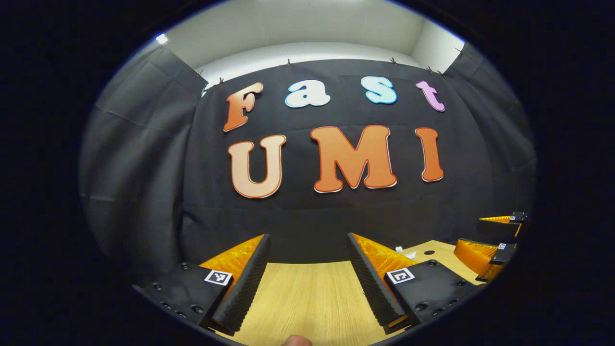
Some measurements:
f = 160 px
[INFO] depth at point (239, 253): 10.0 cm
